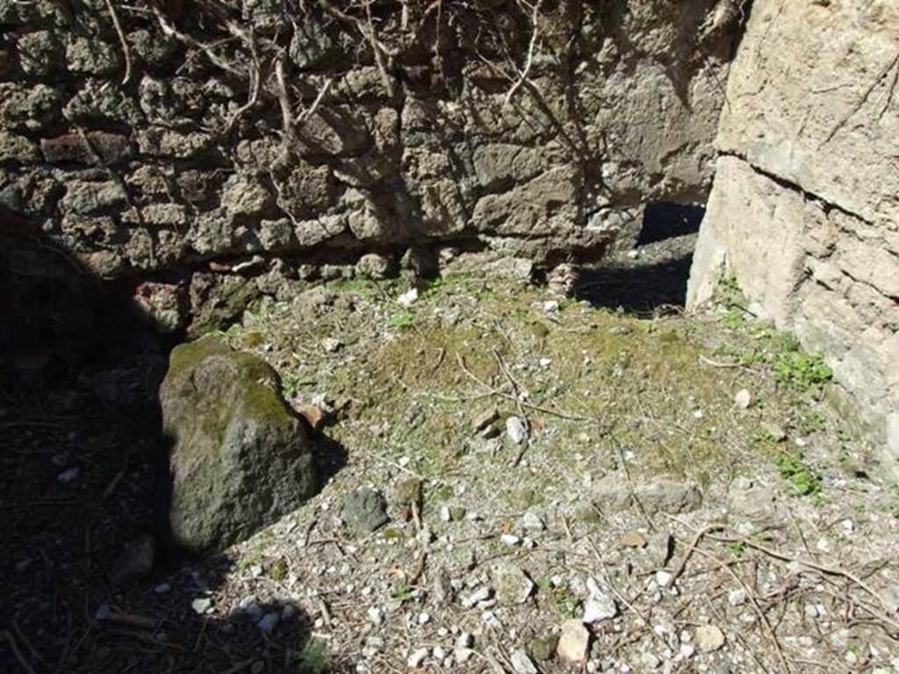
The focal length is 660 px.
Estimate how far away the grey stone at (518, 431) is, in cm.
230.1
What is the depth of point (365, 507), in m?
2.135
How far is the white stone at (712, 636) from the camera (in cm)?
180.2
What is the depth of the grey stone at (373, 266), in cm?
283.0
